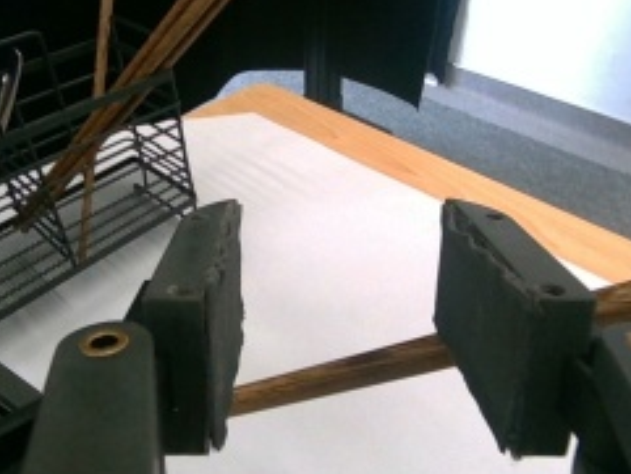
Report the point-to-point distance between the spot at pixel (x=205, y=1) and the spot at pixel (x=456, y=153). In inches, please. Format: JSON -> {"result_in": 57.4}
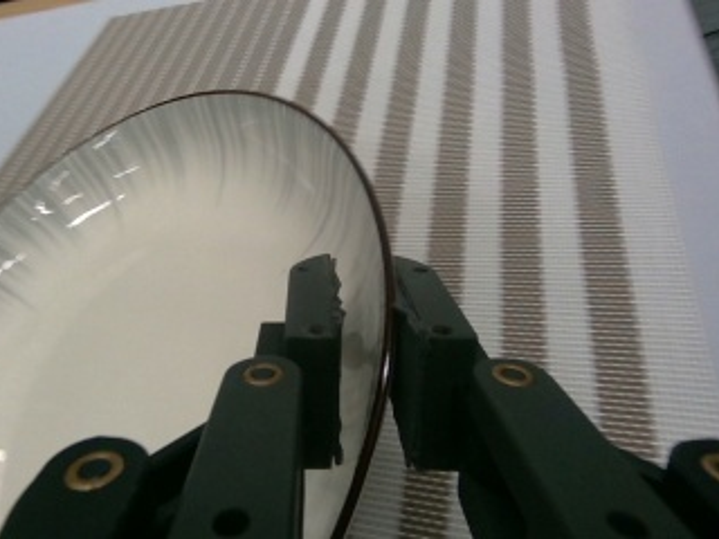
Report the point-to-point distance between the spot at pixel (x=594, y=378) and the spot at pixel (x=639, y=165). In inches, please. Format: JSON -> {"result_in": 3.0}
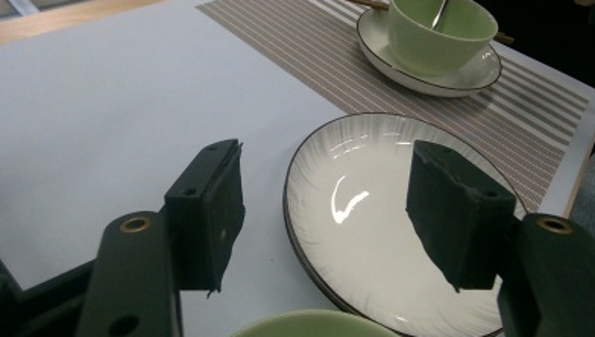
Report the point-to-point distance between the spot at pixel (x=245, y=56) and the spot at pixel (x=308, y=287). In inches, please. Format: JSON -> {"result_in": 10.5}
